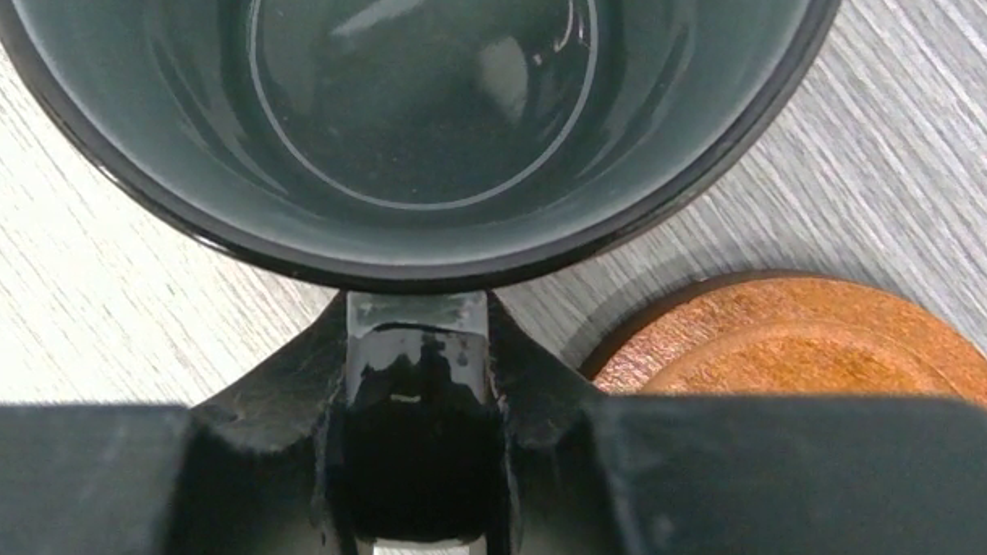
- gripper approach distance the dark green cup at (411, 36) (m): 0.043
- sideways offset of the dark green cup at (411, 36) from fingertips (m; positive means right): -0.002
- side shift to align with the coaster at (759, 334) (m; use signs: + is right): +0.074
